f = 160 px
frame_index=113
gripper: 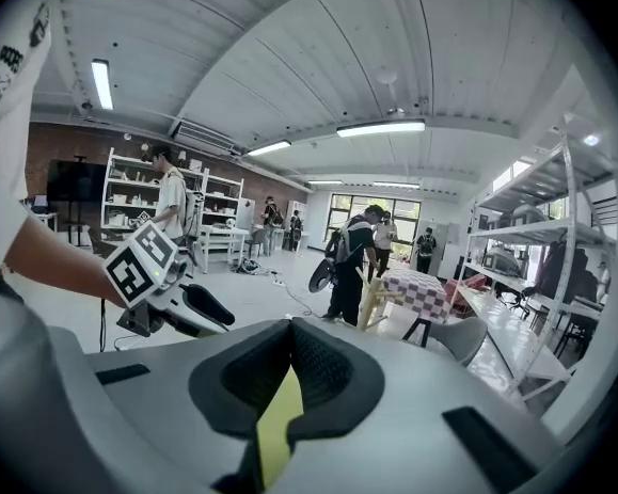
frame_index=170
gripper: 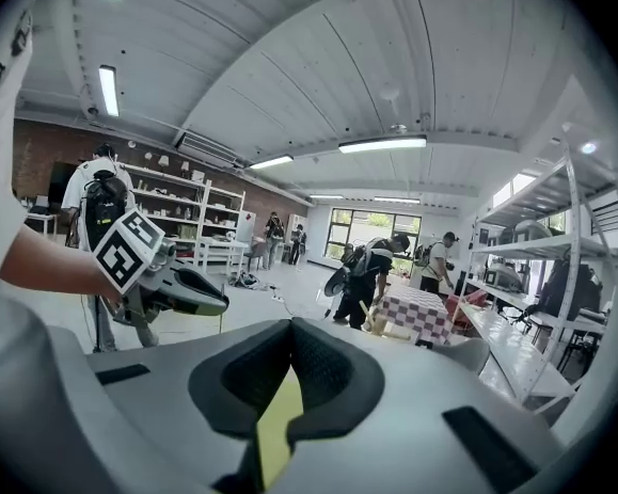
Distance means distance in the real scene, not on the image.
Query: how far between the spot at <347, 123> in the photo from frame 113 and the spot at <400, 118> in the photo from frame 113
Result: 0.99 metres
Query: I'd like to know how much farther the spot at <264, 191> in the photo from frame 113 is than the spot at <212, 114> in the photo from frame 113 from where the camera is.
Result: 2.59 metres
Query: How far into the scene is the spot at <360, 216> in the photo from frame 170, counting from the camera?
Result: 5.25 metres
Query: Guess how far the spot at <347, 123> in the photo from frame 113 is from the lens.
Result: 2.22 metres
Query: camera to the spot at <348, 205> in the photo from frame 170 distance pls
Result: 5.23 metres
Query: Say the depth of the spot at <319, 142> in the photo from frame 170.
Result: 2.65 metres
